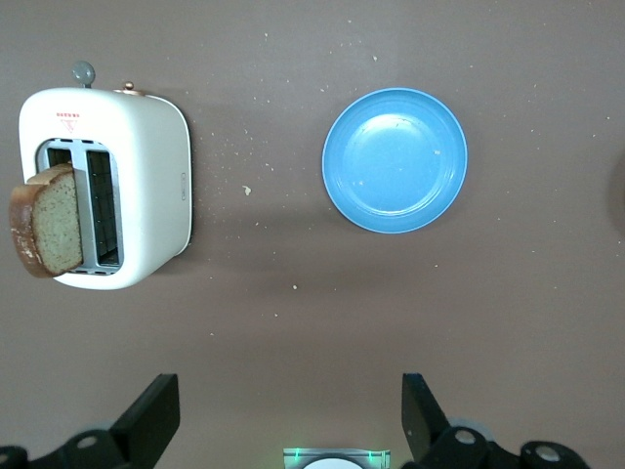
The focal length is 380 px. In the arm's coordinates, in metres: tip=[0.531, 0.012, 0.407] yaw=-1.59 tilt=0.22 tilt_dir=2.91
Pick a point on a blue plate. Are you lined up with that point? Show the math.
Blue plate: at (394, 163)
Spot straight below the gripper: (321, 196)
Offset right in the image: about 0.103 m
Offset up in the image: about 0.047 m
Image right, in the arm's axes = (cos(yaw), sin(yaw)) = (cos(-1.59), sin(-1.59)) = (-0.019, -1.000)
Image up, in the arm's axes = (-sin(yaw), cos(yaw)) = (1.000, -0.019)
Move = offset right * image right + offset up * image up = 0.103 * (-0.019, -1.000) + 0.047 * (1.000, -0.019) = (0.045, -0.104) m
New position = tip + move = (0.531, 0.012) + (0.045, -0.104) = (0.576, -0.092) m
Distance to move = sqrt(0.045^2 + (-0.104)^2) = 0.113 m
Lined up (within 0.02 m)? 0.113 >= 0.02, so no
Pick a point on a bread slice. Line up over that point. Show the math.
Bread slice: at (44, 205)
Spot straight below the gripper: (321, 196)
Offset right in the image: about -0.259 m
Offset up in the image: about 0.035 m (measured parallel to the ground, though from here the point appears below the landing spot)
Image right, in the arm's axes = (cos(yaw), sin(yaw)) = (cos(-1.59), sin(-1.59)) = (-0.019, -1.000)
Image up, in the arm's axes = (-sin(yaw), cos(yaw)) = (1.000, -0.019)
Move = offset right * image right + offset up * image up = -0.259 * (-0.019, -1.000) + 0.035 * (1.000, -0.019) = (0.040, 0.258) m
New position = tip + move = (0.531, 0.012) + (0.040, 0.258) = (0.571, 0.270) m
Distance to move = sqrt(0.040^2 + 0.258^2) = 0.261 m
Lined up to begin with (within 0.02 m)? 0.261 >= 0.02, so no
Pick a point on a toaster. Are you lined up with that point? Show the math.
Toaster: at (124, 142)
Spot straight below the gripper: (321, 196)
Offset right in the image: about -0.199 m
Offset up in the image: about 0.090 m
Image right, in the arm's axes = (cos(yaw), sin(yaw)) = (cos(-1.59), sin(-1.59)) = (-0.019, -1.000)
Image up, in the arm's axes = (-sin(yaw), cos(yaw)) = (1.000, -0.019)
Move = offset right * image right + offset up * image up = -0.199 * (-0.019, -1.000) + 0.090 * (1.000, -0.019) = (0.094, 0.197) m
New position = tip + move = (0.531, 0.012) + (0.094, 0.197) = (0.625, 0.209) m
Distance to move = sqrt(0.094^2 + 0.197^2) = 0.218 m
Lined up (within 0.02 m)? 0.218 >= 0.02, so no
